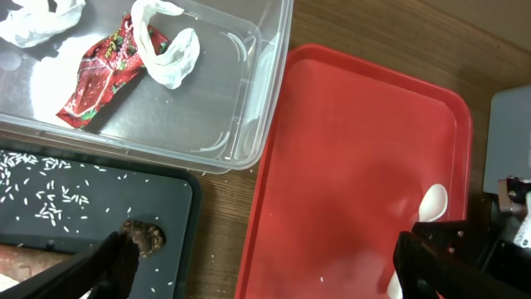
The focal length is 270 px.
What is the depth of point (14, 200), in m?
0.254
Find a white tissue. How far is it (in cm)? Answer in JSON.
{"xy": [168, 66], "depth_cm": 27.7}
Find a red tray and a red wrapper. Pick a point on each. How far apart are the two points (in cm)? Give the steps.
Red tray: at (369, 141), depth ~ 35.9 cm
Red wrapper: at (111, 65), depth ~ 27.2 cm
Gap across the image ~ 30.5 cm
Depth gap = 35.9 - 27.2 = 8.7 cm
Distance = sqrt(gap across the image**2 + depth gap**2) = sqrt(30.5**2 + 8.7**2) = 31.7 cm
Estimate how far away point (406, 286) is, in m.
0.087
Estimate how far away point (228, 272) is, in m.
0.299
